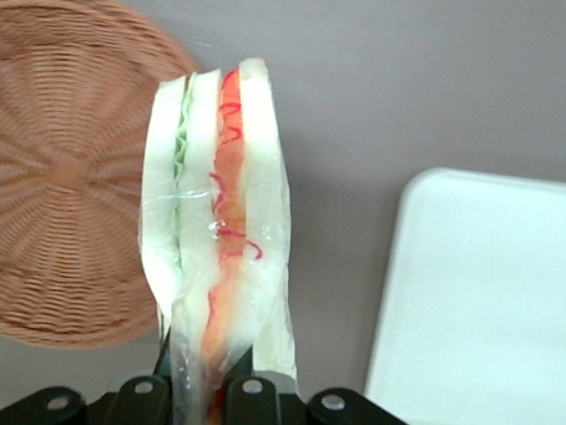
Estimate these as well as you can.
Query: Is the camera closer to the spot at (105, 386) than to the spot at (349, 33)? Yes or no?
Result: no
Query: Distance from the spot at (349, 33) to the spot at (197, 294)? Use a full sentence.
Result: The 3D distance between the spot at (197, 294) and the spot at (349, 33) comes to 32.2 cm.
Query: What distance is the spot at (283, 370) from the camera at? Use a full sentence.
Result: The distance between the lens and the spot at (283, 370) is 15.0 cm.
Query: Depth reading at the spot at (155, 243)? Use a full sentence.
Result: The camera sees the spot at (155, 243) at a depth of 15.2 cm.
Query: How far is the spot at (308, 279) from where the picture was taken? Use a full sentence.
Result: The spot at (308, 279) is at a depth of 45.1 cm.
Query: Camera distance of the spot at (565, 97)? Use a full sentence.
Result: In this image, the depth of the spot at (565, 97) is roughly 41.6 cm.
Query: Give the depth of the spot at (197, 294) relative to the camera. Use a full sentence.
Result: From the lens, the spot at (197, 294) is about 14.0 cm away.
Query: Determine the distance from the spot at (565, 97) to the spot at (155, 243). Use a full sentence.
Result: The straight-line distance between the spot at (565, 97) and the spot at (155, 243) is 39.6 cm.
